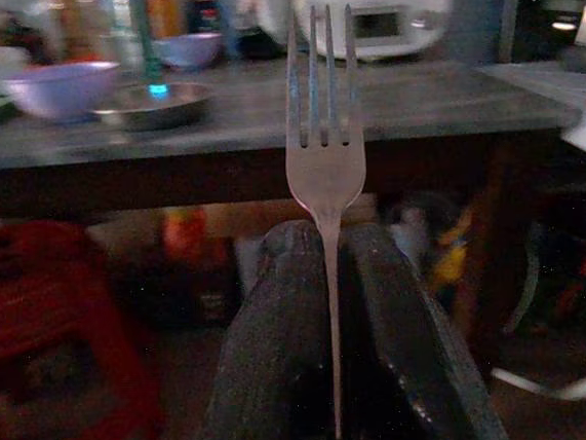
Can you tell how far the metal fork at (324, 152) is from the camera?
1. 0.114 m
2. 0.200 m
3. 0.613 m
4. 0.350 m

1

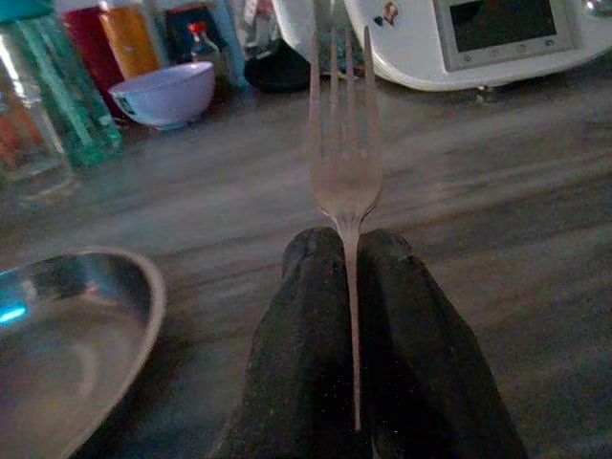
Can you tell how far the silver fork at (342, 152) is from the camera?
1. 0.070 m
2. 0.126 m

2

